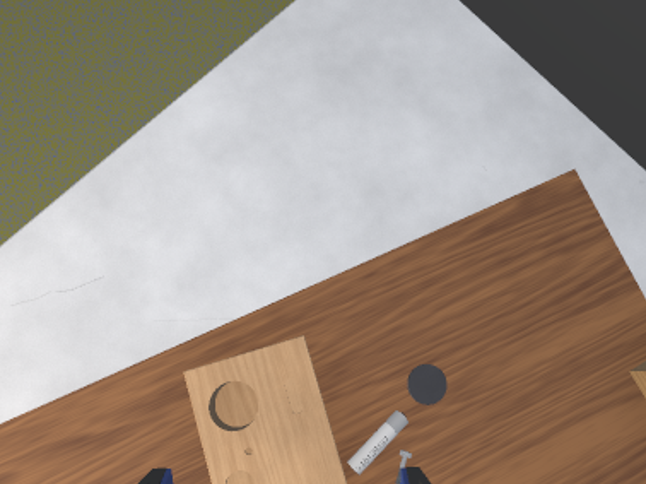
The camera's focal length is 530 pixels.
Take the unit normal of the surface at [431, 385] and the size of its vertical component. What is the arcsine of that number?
90°

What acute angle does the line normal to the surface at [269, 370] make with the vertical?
0°

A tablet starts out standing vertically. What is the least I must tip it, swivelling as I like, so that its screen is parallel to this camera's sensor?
76°

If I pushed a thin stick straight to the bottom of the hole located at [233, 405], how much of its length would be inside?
2.5 cm

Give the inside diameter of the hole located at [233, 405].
2.8 cm

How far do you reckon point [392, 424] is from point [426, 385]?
3.5 cm

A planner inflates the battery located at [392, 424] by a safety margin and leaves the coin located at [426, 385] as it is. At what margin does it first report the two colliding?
1.2 cm

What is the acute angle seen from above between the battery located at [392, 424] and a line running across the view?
44°

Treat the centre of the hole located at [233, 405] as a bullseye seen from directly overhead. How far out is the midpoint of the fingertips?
3.3 cm

